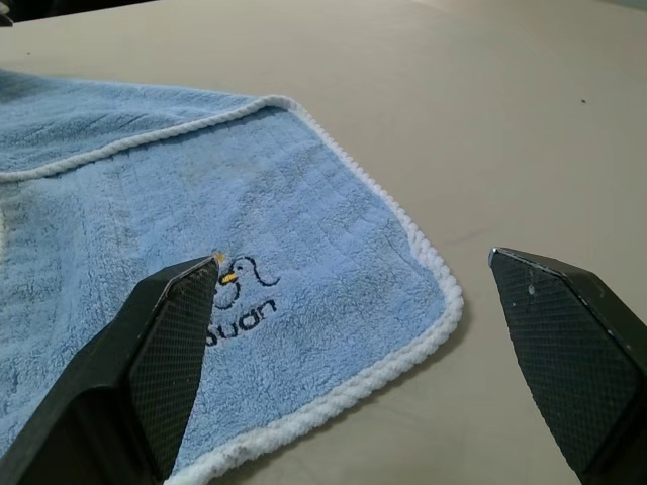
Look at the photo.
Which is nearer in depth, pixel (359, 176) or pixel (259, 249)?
pixel (259, 249)
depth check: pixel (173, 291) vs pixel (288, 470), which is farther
pixel (288, 470)
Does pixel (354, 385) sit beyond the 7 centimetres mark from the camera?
yep
